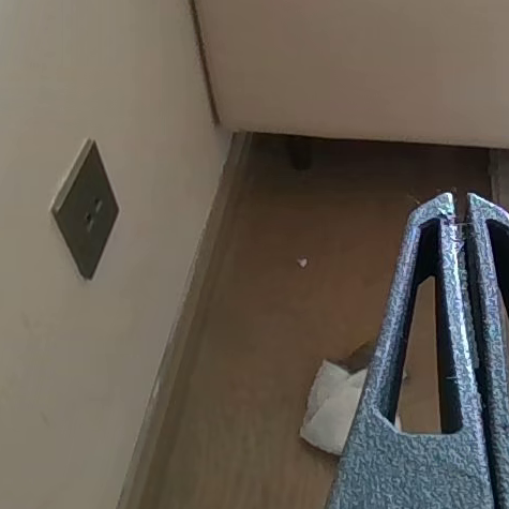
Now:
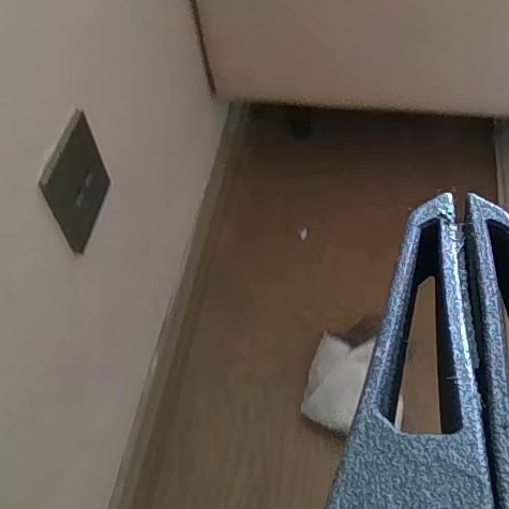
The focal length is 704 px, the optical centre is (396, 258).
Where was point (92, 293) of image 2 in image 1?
[99, 317]
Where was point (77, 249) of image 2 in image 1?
[86, 274]
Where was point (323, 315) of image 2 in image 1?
[321, 342]
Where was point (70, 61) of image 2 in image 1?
[83, 94]
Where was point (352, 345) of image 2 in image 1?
[350, 371]
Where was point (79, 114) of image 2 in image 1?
[92, 144]
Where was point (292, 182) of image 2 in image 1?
[292, 211]
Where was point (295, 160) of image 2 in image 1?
[295, 190]
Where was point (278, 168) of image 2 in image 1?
[278, 198]
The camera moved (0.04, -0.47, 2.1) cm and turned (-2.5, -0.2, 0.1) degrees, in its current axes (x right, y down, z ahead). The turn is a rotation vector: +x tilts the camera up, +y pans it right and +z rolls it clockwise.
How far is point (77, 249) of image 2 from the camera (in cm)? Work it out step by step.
Same point in image 1: (86, 274)
Lens distortion: small
With the camera's turn undone = (86, 274) rotated by (2.5, 0.2, -0.1) degrees = (89, 244)
Shift in x = 89 − 77 = 12 px
Pixels from centre = 89 − 396 = -307 px
Depth = (focal length × move right − pixels from centre × move ahead) ÷ shift = (704 × 0.04 − (-307) × 2.1) ÷ 12 = (28.16 − (-644.7)) ÷ 12 = 672.86 ÷ 12 = 56.1 cm
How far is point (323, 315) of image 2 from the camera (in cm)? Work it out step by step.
Same point in image 1: (321, 342)
Lens distortion: small
With the camera's turn undone = (321, 342) rotated by (2.5, 0.2, -0.1) degrees = (324, 311)
Shift in y = 311 − 315 = -4 px, too small to triangulate
Depth by eye ≈ 91.6 cm
